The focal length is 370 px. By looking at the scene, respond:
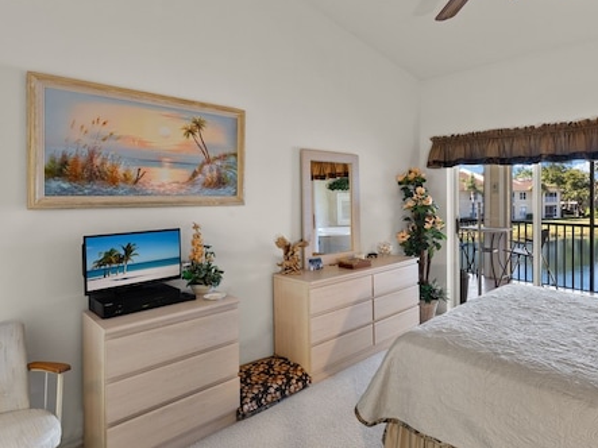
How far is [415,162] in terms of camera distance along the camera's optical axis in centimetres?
452

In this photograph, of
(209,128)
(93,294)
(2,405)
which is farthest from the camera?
(209,128)

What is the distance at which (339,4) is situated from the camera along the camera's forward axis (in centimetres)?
327

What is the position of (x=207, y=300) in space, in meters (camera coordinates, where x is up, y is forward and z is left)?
(-0.48, 2.41, 0.58)

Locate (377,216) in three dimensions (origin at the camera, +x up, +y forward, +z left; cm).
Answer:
(9, 414, -88)

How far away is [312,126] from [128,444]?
8.90ft

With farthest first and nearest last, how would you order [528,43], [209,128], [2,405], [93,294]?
[528,43]
[209,128]
[93,294]
[2,405]

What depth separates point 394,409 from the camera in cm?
179

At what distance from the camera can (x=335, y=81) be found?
11.9ft

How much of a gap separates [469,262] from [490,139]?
1.59 m

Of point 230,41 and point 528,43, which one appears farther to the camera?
point 528,43

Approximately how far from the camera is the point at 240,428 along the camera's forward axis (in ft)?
7.93

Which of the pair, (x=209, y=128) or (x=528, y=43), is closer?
(x=209, y=128)

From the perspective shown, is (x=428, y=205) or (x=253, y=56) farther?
(x=428, y=205)

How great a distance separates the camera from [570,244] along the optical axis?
385cm

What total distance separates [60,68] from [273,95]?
5.03ft

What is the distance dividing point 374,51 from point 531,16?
150 cm

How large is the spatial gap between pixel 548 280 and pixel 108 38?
179 inches

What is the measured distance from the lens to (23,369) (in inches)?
77.2

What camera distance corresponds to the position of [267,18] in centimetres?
308

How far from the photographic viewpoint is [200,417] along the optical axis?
2.29m

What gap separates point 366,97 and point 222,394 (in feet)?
10.2

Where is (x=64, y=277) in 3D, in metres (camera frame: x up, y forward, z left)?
(-0.31, 2.24, 1.37)
